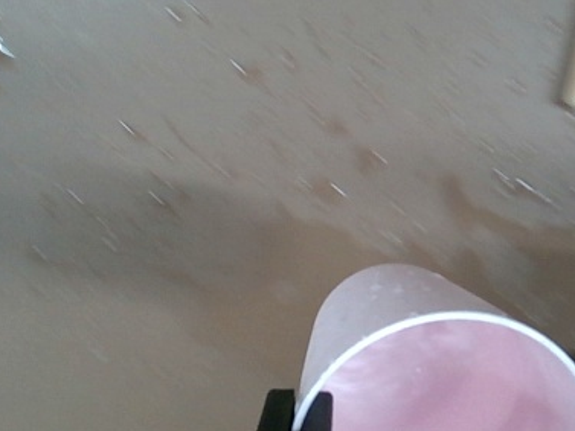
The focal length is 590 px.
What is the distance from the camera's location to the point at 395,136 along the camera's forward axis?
1.123ft

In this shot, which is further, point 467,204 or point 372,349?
point 467,204

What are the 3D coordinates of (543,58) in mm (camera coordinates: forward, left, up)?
(327, -146, 90)

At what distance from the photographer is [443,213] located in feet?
1.156

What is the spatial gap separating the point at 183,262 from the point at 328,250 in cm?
8.9

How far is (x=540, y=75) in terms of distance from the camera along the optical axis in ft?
1.080

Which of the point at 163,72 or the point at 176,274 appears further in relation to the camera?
the point at 176,274

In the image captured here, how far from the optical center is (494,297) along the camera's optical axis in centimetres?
36.4

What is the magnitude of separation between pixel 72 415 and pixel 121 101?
20.8cm

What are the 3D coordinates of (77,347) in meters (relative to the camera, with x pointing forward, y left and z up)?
(0.385, 0.133, -0.084)

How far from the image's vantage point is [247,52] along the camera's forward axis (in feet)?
1.099

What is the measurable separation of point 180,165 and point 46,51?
96 mm

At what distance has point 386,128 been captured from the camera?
13.45 inches

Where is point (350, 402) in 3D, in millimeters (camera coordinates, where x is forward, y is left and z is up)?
(212, -23, -68)

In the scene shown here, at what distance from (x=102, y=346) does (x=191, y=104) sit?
0.164 m

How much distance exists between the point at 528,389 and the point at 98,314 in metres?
0.285

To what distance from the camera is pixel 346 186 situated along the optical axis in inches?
13.82

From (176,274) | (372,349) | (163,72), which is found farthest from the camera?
(176,274)

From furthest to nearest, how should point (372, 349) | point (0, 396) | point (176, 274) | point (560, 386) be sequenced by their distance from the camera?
point (0, 396) → point (176, 274) → point (372, 349) → point (560, 386)

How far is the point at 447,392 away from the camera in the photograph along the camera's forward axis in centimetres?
20.0

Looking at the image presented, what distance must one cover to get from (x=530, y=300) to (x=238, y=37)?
239mm

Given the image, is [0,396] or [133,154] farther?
[0,396]

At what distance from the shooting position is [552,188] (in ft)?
1.131
